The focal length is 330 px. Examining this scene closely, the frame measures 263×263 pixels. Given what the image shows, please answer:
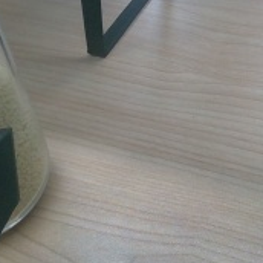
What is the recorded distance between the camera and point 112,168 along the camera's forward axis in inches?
4.48

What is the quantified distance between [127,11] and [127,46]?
0.102ft

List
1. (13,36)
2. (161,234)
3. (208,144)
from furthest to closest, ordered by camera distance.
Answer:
(13,36) → (208,144) → (161,234)

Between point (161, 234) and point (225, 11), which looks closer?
point (161, 234)

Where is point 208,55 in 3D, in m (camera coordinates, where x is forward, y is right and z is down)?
(0.163, 0.038, -0.038)

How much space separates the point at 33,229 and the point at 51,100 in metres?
0.06

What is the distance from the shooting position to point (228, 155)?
118mm

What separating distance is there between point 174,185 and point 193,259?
2.4cm

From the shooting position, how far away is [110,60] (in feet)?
0.52

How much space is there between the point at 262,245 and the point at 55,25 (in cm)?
14.9

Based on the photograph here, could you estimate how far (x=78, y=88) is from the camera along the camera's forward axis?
0.14m

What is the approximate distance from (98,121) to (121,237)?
0.160 feet

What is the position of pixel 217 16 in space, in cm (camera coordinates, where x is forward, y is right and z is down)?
(19.3, 5.1, -6.8)

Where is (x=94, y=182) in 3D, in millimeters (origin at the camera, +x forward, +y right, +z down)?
(110, -12, 17)

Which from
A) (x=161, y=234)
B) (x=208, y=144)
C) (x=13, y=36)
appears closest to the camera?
(x=161, y=234)

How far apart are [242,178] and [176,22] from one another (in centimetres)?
10.9

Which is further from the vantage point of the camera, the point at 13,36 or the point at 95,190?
the point at 13,36

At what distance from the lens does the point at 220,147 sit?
12.1 centimetres

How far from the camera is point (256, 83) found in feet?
0.48

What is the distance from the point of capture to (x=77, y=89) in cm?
14.3

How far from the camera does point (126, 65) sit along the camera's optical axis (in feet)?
0.51

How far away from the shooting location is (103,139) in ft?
0.40

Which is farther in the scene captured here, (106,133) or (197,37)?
(197,37)
